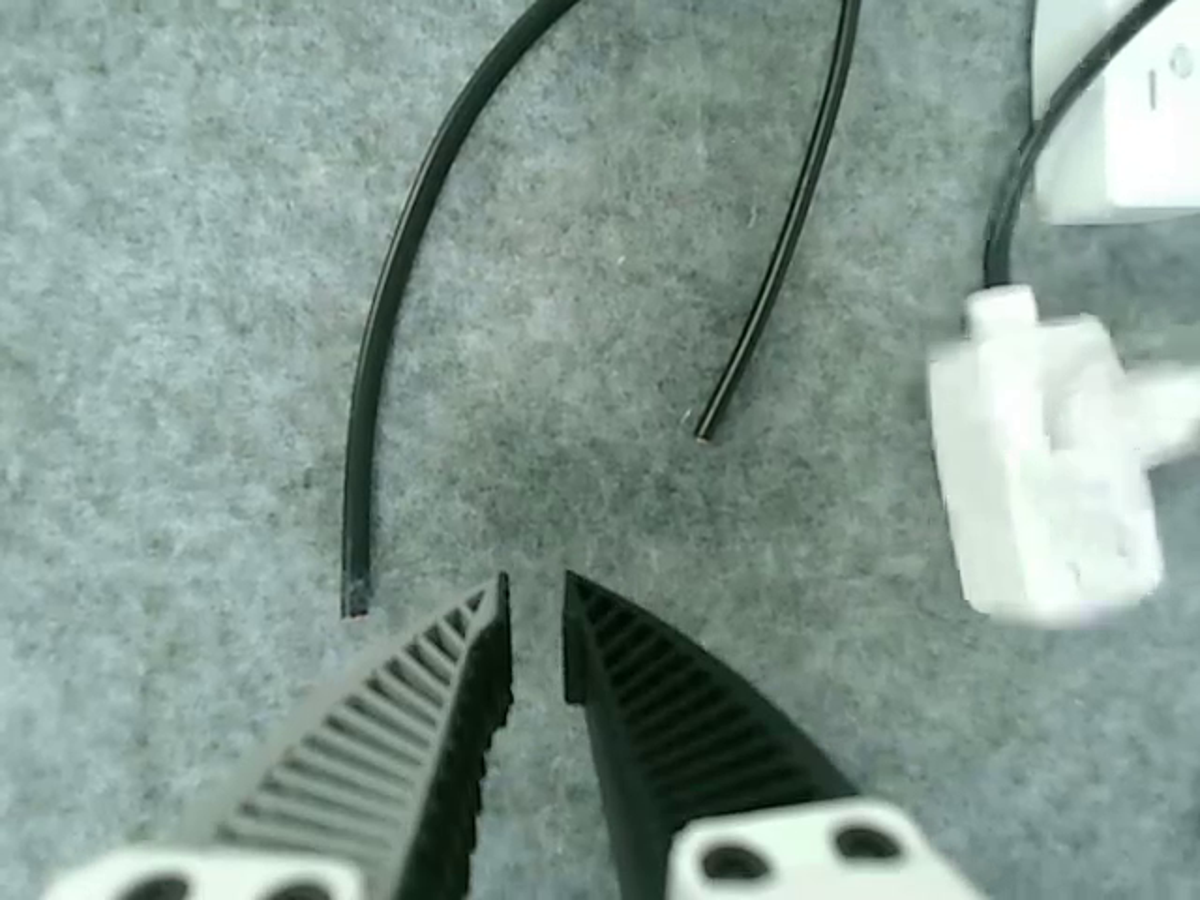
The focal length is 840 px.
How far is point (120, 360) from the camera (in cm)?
14.0
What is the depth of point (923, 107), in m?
0.162
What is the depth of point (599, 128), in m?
0.153
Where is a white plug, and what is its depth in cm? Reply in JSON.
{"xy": [1047, 435], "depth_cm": 14.4}
